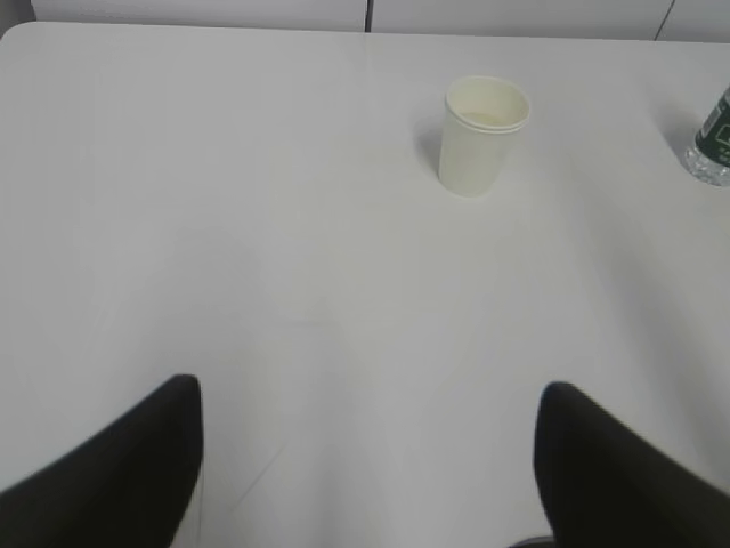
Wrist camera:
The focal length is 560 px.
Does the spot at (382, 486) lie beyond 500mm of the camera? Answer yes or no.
no
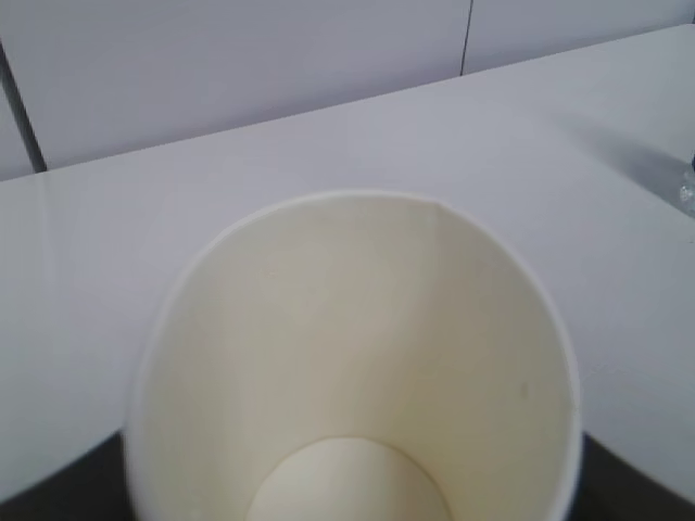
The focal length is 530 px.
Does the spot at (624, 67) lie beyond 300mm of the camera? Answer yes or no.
yes
